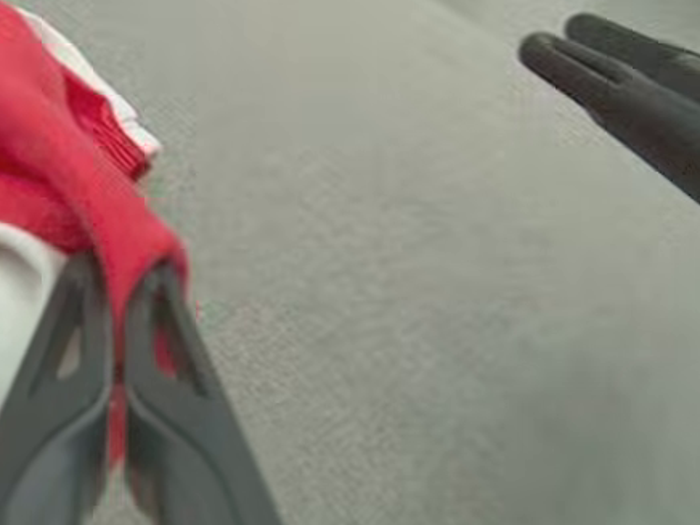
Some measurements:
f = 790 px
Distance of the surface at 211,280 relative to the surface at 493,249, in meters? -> 0.155 meters
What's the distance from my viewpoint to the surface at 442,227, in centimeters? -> 39.0 centimeters
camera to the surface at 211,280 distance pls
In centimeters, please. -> 29.0 centimeters
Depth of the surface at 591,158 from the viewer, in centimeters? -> 52.0 centimeters
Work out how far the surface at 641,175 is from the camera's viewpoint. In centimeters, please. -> 53.0 centimeters
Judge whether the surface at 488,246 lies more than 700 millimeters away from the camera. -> no
